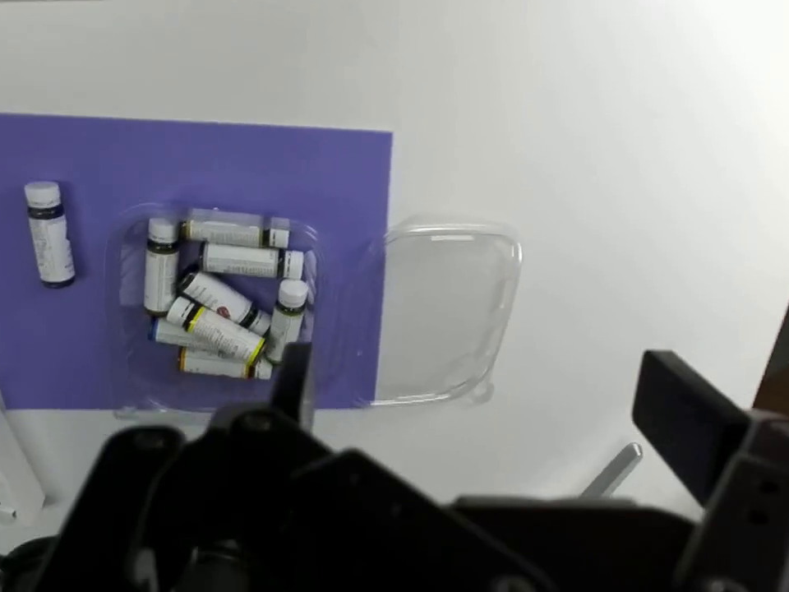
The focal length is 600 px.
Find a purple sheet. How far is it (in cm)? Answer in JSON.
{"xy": [306, 173], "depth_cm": 46.0}
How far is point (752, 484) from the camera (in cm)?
9.2
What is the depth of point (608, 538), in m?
0.089
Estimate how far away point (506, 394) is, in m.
0.590
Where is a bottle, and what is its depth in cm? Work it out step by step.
Location: (53, 256)
Edges: (40, 181), (59, 287)
Span in the image = √((59 − 40)² + (287 − 181)²) = 108 px
Real span ≈ 8.2 cm
Depth = focal length × real span ÷ span in the image = 600 × 8.2 ÷ 108 = 45.6 cm
